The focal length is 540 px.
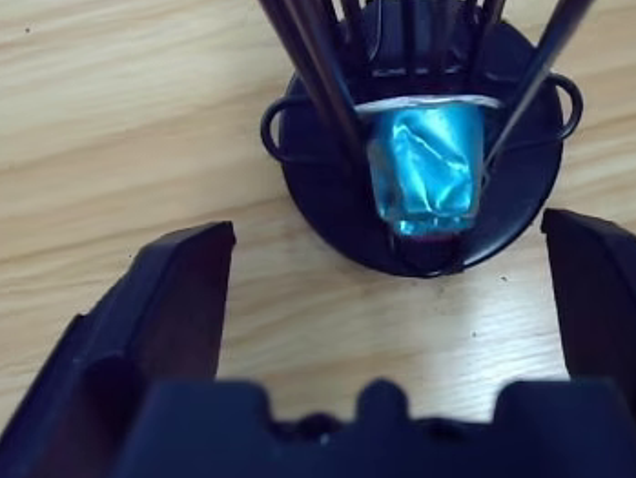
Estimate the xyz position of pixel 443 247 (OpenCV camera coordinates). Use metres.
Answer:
(0.049, 0.003, 0.205)

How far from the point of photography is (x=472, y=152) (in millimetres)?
111

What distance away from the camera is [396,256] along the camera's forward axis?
8.20 inches

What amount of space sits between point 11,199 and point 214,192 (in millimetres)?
87

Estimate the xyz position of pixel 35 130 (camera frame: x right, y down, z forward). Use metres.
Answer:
(-0.119, -0.046, 0.245)

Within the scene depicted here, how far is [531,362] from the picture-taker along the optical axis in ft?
0.67

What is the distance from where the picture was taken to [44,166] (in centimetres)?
24.3

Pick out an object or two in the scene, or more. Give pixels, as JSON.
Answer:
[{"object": "black wire capsule holder", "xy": [410, 165]}]

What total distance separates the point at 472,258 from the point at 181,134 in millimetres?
130

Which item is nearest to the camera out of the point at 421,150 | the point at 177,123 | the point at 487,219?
the point at 421,150

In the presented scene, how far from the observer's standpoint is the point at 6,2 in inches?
9.93

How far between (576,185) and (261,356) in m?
0.14

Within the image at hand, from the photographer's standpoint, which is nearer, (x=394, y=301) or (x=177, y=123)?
(x=394, y=301)

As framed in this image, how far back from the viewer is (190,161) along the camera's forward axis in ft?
0.76

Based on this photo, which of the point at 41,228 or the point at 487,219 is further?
the point at 41,228

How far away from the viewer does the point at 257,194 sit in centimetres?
22.7

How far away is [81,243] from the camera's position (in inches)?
9.34

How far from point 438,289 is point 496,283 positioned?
0.076ft
